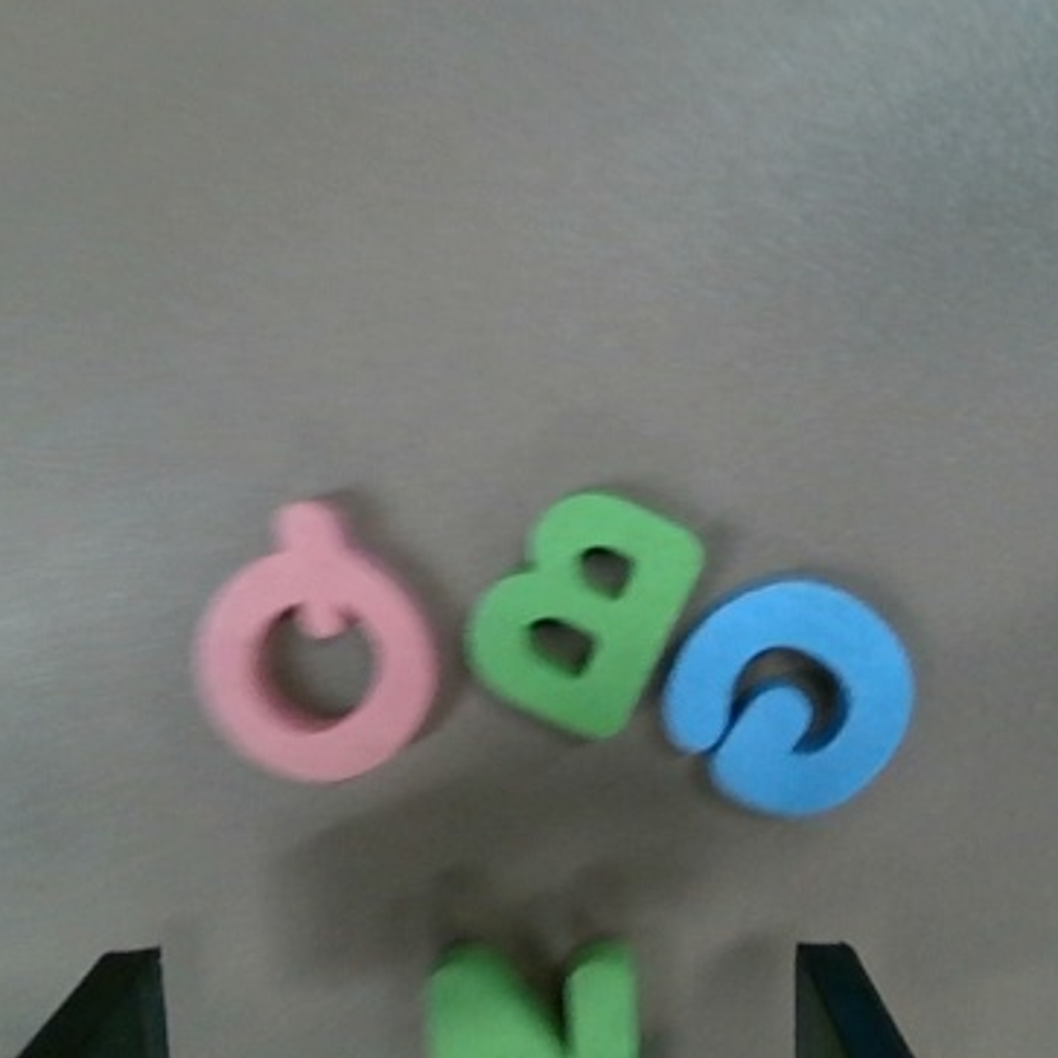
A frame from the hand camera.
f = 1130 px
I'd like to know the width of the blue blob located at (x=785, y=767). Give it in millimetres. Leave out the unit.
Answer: 31
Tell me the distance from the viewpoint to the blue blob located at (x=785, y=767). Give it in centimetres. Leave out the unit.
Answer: 15
